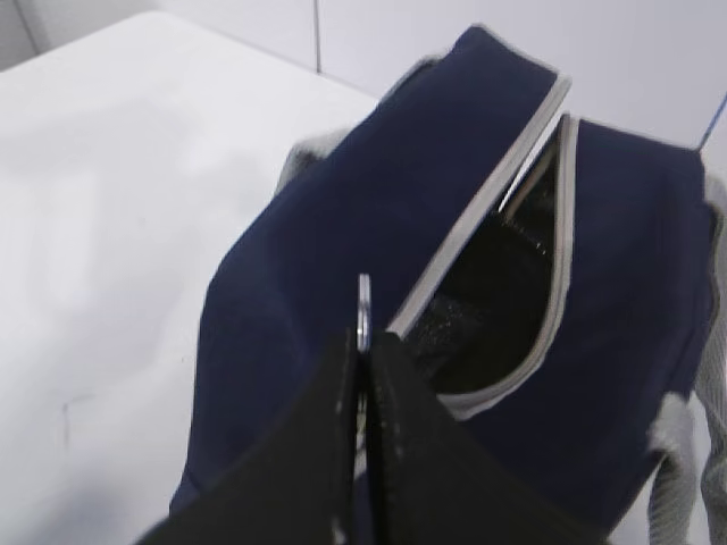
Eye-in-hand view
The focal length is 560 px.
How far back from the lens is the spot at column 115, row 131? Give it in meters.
That's 0.593 meters.
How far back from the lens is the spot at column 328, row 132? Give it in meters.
That's 0.594 meters.
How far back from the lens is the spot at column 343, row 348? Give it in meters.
That's 0.106 meters.
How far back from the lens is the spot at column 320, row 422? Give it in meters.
That's 0.082 meters.
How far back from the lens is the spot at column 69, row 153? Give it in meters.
That's 0.565 meters.
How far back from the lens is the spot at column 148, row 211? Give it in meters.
That's 0.508 meters.
